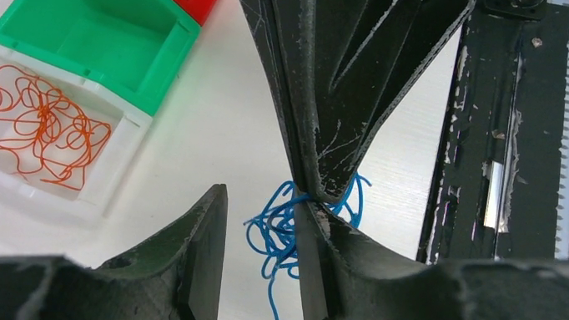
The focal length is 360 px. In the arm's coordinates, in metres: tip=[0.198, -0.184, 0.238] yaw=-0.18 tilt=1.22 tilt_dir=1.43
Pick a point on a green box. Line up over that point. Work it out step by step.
Green box: pixel (93, 21)
Going straight down, the gripper lands at: (282, 237)
Gap right in the picture ≈ -0.236 m
Gap up in the picture ≈ 0.269 m
Picture right, in the arm's axes = (cos(yaw), sin(yaw)) = (cos(-0.18), sin(-0.18)) = (0.984, -0.179)
Picture up, in the arm's axes = (-sin(yaw), cos(yaw)) = (0.179, 0.984)
Move = gap right × picture right + gap up × picture up = -0.236 × (0.984, -0.179) + 0.269 × (0.179, 0.984) = (-0.184, 0.307) m
Goal = tip + move = (0.198, -0.184) + (-0.184, 0.307) = (0.014, 0.123) m
Length of the move = √((-0.184)² + 0.307²) = 0.358 m
Lined up before the move (within 0.02 m)? 0.358 ≥ 0.02, so no
